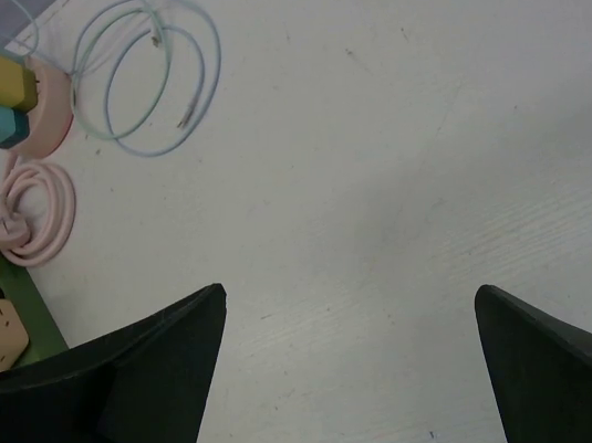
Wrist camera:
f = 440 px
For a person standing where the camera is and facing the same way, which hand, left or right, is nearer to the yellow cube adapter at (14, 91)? Left.
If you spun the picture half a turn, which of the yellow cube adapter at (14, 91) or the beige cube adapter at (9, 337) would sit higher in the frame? The beige cube adapter.
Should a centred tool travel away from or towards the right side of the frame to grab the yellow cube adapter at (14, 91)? Away from.
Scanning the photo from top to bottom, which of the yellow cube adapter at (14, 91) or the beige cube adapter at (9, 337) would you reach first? The yellow cube adapter.
